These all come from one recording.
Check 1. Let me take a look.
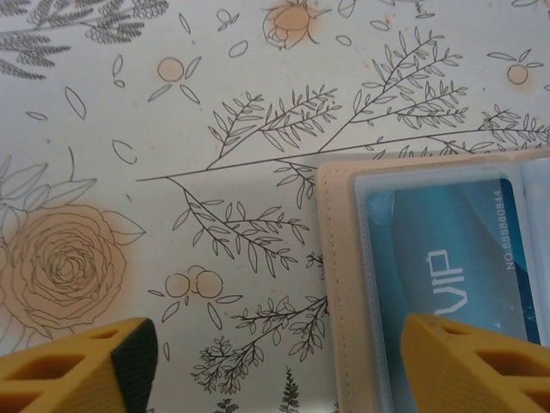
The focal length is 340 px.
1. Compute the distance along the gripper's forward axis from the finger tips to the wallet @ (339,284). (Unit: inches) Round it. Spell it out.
One inch.
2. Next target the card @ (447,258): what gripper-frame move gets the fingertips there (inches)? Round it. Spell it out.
Two inches to the right; zero inches up; one inch forward.
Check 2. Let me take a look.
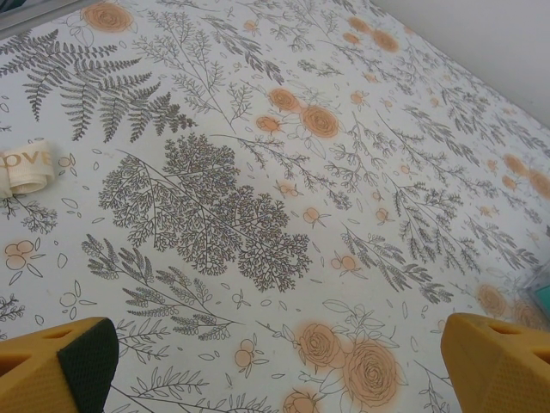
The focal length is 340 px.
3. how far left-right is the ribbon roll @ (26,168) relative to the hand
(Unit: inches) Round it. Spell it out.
Six inches to the left.
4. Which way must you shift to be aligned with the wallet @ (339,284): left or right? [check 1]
Right.
